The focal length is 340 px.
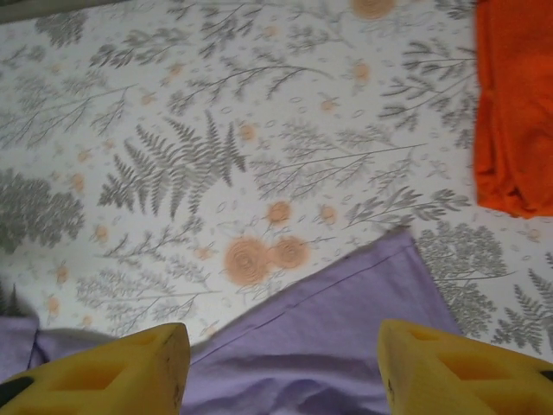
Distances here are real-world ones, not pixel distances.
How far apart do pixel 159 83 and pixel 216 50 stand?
65mm

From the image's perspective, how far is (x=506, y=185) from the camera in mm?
265

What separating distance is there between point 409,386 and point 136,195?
1.037ft

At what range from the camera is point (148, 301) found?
1.096 feet

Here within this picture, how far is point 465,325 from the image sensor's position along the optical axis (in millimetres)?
293

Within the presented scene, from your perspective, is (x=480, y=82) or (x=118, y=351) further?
(x=480, y=82)

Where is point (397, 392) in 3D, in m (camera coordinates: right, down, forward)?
(0.029, 0.045, 0.081)

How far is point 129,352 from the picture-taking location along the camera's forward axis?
0.07 metres

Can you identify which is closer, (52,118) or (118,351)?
(118,351)

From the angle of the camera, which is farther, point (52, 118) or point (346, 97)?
point (52, 118)

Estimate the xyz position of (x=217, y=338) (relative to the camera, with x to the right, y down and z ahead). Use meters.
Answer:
(-0.059, 0.125, 0.321)

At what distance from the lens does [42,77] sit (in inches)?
13.72

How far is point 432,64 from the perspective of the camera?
0.29m

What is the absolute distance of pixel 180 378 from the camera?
8.7 centimetres

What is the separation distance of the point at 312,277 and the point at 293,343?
65 mm

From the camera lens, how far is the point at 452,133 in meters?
0.29

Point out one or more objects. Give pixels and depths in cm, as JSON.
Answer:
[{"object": "patterned tablecloth", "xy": [216, 130], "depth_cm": 32.3}, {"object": "orange shirt", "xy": [513, 103], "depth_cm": 26.8}]
